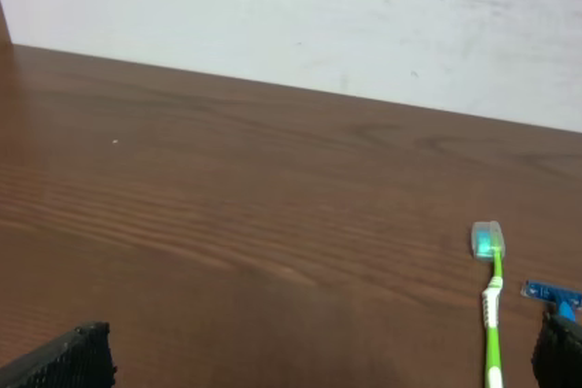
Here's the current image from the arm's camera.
**Question:** fingertips to the toothbrush at [486, 239], forward component along the approach axis only?
**Answer:** 9.2 inches

**Question:** Would the gripper have to move left or right to meet the toothbrush at [486, 239]?
**Answer:** right

